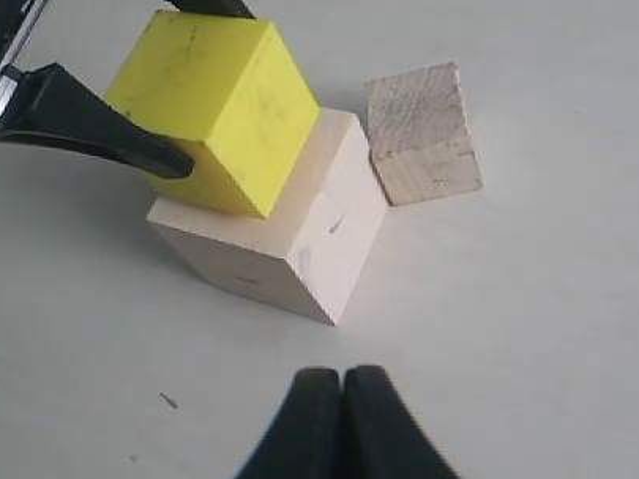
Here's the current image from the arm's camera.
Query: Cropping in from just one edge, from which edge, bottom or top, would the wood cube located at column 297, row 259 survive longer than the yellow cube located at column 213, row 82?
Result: top
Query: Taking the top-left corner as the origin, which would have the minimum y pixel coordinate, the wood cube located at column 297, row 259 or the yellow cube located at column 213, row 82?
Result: the yellow cube
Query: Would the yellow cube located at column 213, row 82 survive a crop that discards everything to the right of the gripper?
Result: yes
